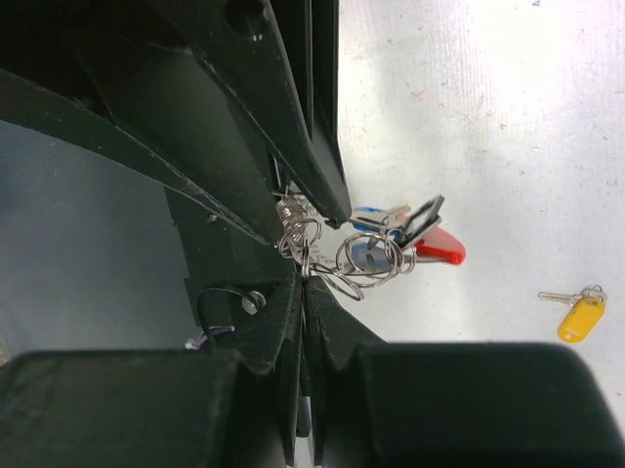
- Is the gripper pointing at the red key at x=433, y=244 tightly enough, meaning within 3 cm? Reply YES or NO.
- NO.
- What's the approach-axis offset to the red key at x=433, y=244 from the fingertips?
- Something like 0.019 m.
